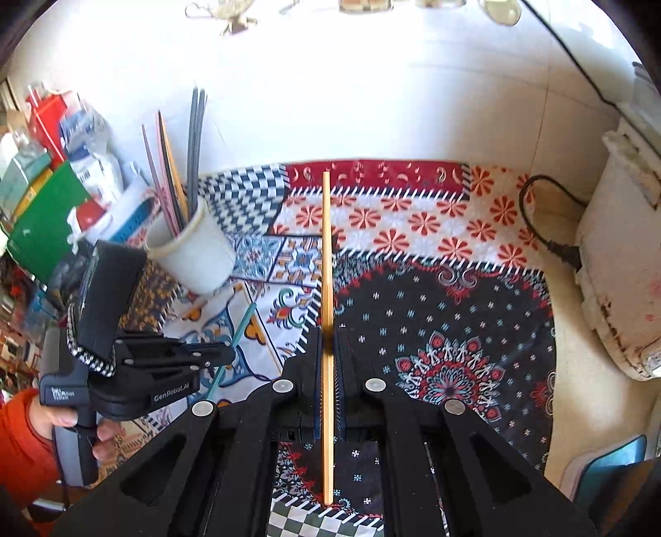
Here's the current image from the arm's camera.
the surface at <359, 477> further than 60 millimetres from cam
Yes.
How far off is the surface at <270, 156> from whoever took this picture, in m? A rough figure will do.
0.35 metres.
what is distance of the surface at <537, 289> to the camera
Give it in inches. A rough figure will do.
8 inches.
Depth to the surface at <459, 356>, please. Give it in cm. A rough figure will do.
19 centimetres.
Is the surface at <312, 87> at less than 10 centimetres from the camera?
No.
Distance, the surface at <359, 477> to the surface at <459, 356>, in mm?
135 millimetres.
